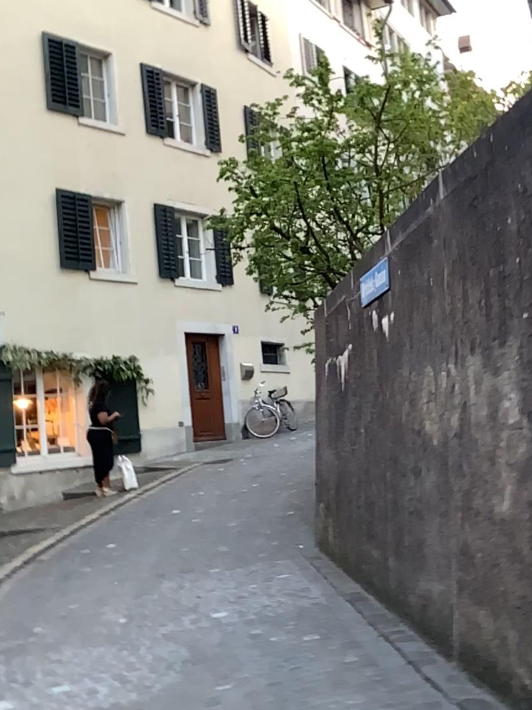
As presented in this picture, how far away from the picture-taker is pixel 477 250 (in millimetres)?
4768

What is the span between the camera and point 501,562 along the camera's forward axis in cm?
443

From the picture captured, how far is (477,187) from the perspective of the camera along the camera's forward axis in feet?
15.7

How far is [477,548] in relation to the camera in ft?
15.5
